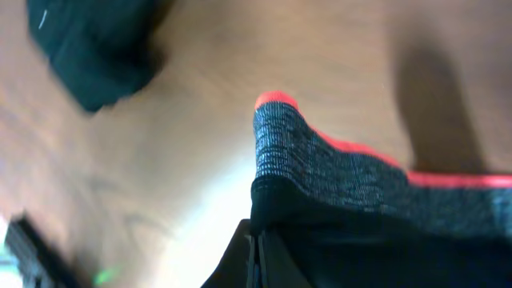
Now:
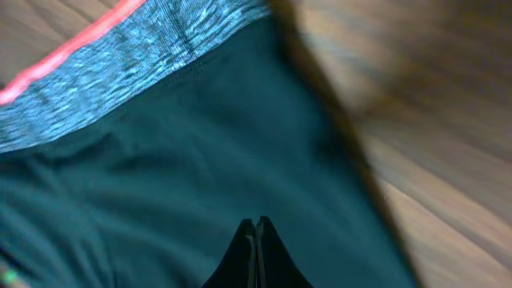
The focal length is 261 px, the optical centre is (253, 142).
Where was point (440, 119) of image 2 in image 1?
[440, 168]
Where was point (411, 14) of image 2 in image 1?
[424, 122]
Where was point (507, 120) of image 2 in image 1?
[470, 170]
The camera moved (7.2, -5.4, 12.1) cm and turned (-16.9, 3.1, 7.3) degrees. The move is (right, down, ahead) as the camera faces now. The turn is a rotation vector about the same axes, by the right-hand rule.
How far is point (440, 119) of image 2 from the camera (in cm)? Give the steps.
Same point in image 1: (440, 168)
Lens distortion: small
With the camera's turn undone = (440, 168) rotated by (16.9, -3.1, -7.3) degrees = (421, 68)
Shift in y = 68 - 119 = -51 px
Pixels from centre = 68 - 142 = -74 px
Depth = (focal length * move down - pixels from centre * move ahead) / shift = (261 * (-5.4) - (-74) * 12.1) / (-51) = (-1409.4 - (-895.4)) / (-51) = -514 / (-51) = 10.1 cm
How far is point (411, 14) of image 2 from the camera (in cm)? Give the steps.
Same point in image 1: (424, 122)
Lens distortion: small
With the camera's turn undone = (424, 122) rotated by (16.9, -3.1, -7.3) degrees = (408, 20)
Shift in y = 20 - 14 = 6 px, too small to triangulate
Estimated depth: about 9.2 cm
